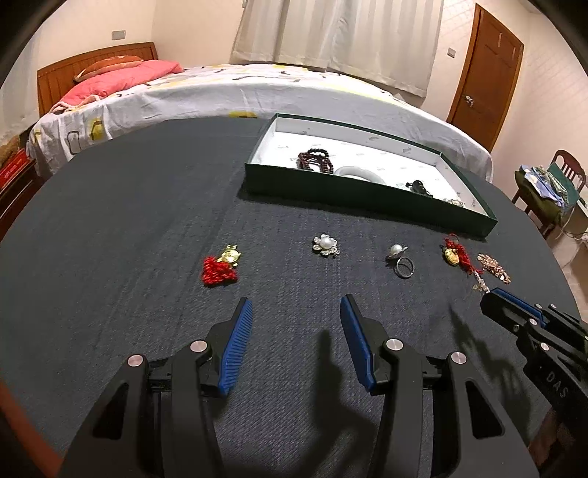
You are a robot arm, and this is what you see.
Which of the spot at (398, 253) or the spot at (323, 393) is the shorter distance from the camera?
The spot at (323, 393)
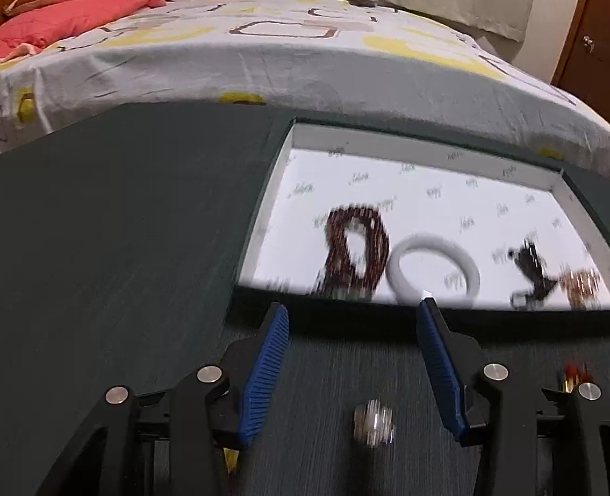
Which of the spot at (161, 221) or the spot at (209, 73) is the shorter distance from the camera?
The spot at (161, 221)
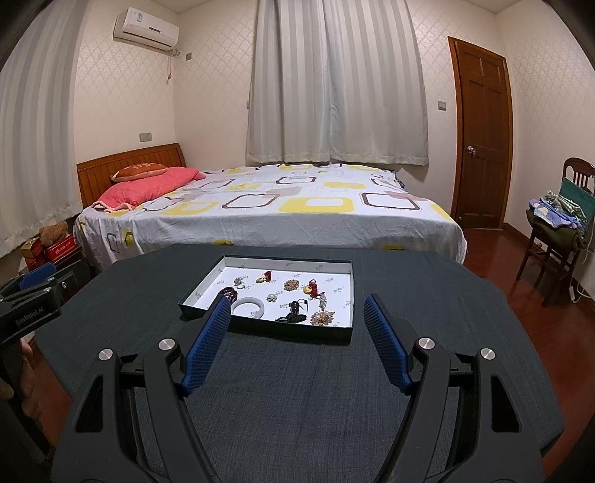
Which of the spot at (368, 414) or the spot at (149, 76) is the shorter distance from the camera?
The spot at (368, 414)
